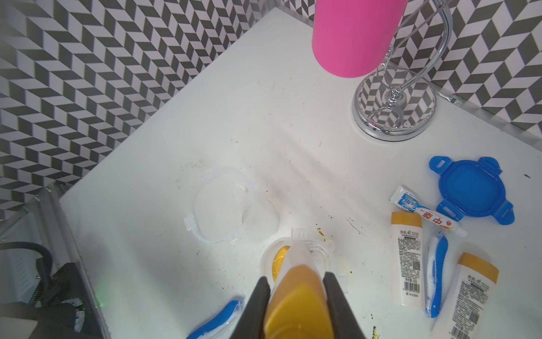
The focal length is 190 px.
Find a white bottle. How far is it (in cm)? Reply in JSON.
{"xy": [475, 273], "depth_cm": 24.8}
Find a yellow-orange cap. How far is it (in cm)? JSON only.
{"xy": [401, 218], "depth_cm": 28.2}
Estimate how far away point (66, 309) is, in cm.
31.8
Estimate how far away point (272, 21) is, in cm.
51.8
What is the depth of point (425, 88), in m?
0.353
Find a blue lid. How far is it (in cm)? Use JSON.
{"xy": [471, 186], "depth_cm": 29.3}
